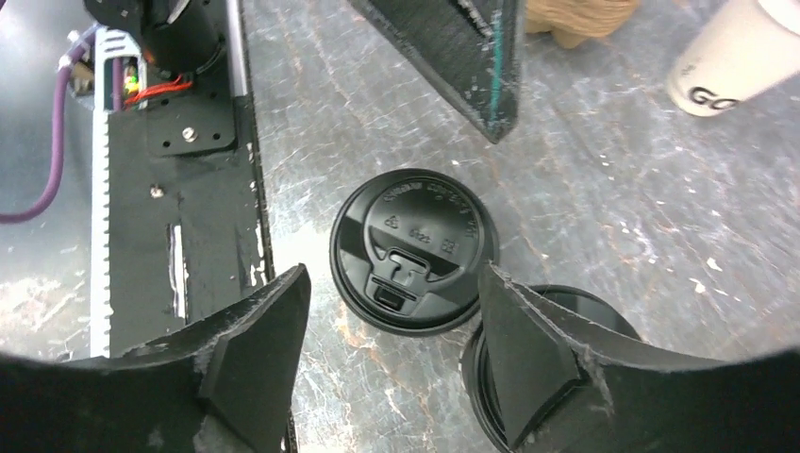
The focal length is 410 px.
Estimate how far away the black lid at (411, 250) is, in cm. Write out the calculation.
Actual size ~ 8.5 cm
Opposite edges: (383, 328), (440, 174)
Size in the image = sqrt((440 - 383)**2 + (328 - 174)**2) = 164 px
Depth = focal length * actual size / size in the image = 410 * 8.5 / 164 = 21.2 cm
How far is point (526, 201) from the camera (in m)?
0.34
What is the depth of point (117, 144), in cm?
33.5
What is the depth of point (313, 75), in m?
0.37
